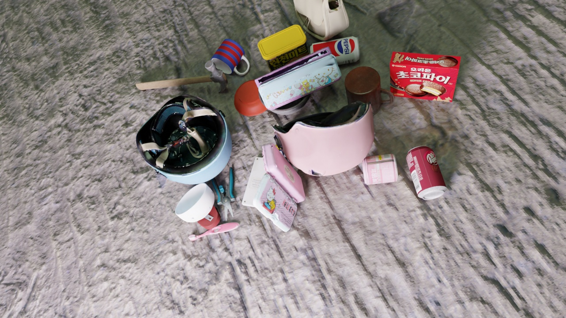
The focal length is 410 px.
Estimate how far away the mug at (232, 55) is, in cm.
123.0
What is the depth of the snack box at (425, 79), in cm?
99.7
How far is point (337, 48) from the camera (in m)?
1.10
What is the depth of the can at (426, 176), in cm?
92.6
